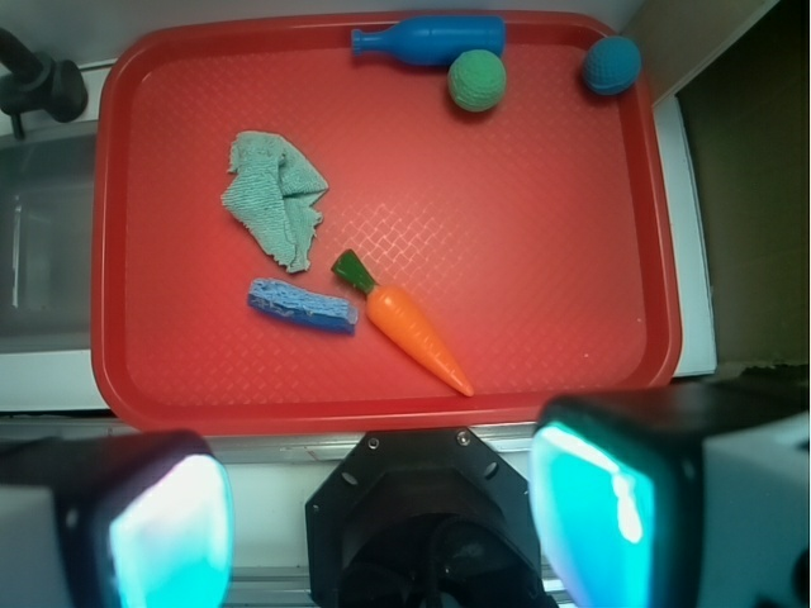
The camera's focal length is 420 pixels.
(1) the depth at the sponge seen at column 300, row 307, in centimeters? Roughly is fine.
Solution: About 27 centimeters.
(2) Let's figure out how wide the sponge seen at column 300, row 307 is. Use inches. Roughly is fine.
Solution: Maybe 1 inch.
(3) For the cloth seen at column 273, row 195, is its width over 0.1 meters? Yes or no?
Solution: No.
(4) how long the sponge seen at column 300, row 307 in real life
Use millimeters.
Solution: That's around 73 millimeters.
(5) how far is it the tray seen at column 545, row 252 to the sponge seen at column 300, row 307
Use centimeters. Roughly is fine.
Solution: Around 17 centimeters.
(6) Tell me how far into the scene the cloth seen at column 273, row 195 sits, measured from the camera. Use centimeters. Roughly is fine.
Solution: 28 centimeters from the camera.
